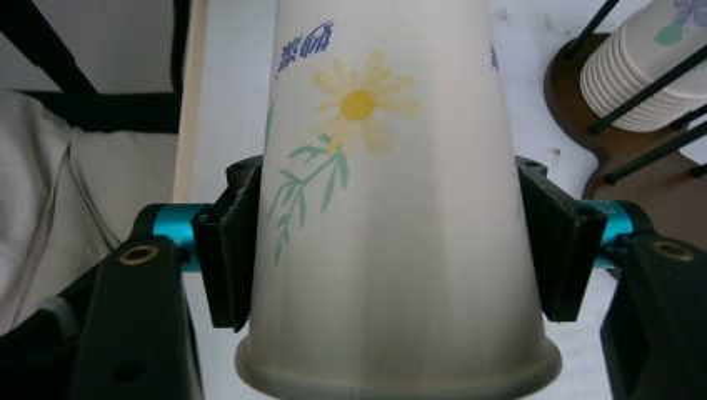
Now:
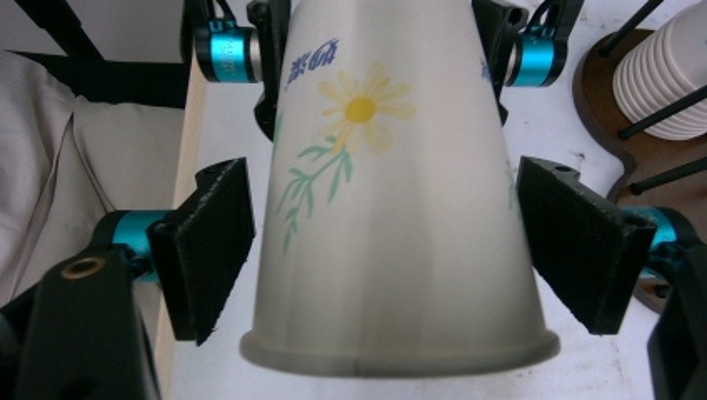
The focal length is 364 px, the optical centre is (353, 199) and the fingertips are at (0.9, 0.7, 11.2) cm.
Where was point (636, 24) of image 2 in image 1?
[594, 27]
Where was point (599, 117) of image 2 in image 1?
[570, 115]
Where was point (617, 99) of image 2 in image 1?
[585, 97]
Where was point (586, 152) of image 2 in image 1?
[561, 148]
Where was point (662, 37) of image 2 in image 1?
[618, 38]
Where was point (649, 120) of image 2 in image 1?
[614, 114]
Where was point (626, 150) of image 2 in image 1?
[598, 144]
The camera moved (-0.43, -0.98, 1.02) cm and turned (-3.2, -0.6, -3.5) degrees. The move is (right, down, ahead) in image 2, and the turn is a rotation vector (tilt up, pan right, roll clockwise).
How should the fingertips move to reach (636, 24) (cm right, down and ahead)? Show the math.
In image 1: (594, 27)
Lens distortion: small
With the camera's turn undone = (594, 27) rotated by (3.2, 0.6, 3.5) degrees = (617, 16)
Parallax in x = 617 − 636 = -19 px
Pixels from centre = 617 − 353 = 264 px
Depth = (focal length × move right − pixels from centre × move ahead) ÷ parallax = (364 × (-0.43) − 264 × 1.02) ÷ (-19) = (-156.52 − 269.28) ÷ (-19) = -425.8 ÷ (-19) = 22.4 cm
Right of the camera ≈ 17.6 cm
Down from the camera ≈ -10.9 cm
From the fingertips = (right, down, depth) − fingertips = (17.6, -10.9, 22.4) − (0.9, 0.7, 11.2) = (16.7, -11.6, 11.2) cm
Would the fingertips close on that exact spot? no
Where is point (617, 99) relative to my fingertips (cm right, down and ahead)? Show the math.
In image 1: (585, 97)
Lens distortion: small
With the camera's turn undone = (585, 97) rotated by (3.2, 0.6, 3.5) degrees = (601, 89)
Parallax in x = 601 − 617 = -16 px
Pixels from centre = 601 − 353 = 248 px
Depth = (focal length × move right − pixels from centre × move ahead) ÷ parallax = (364 × (-0.43) − 248 × 1.02) ÷ (-16) = (-156.52 − 252.96) ÷ (-16) = -409.48 ÷ (-16) = 25.6 cm
Right of the camera ≈ 18.8 cm
Down from the camera ≈ -7.1 cm
From the fingertips = (right, down, depth) − fingertips = (18.8, -7.1, 25.6) − (0.9, 0.7, 11.2) = (17.9, -7.8, 14.4) cm
Would the fingertips close on that exact spot? no
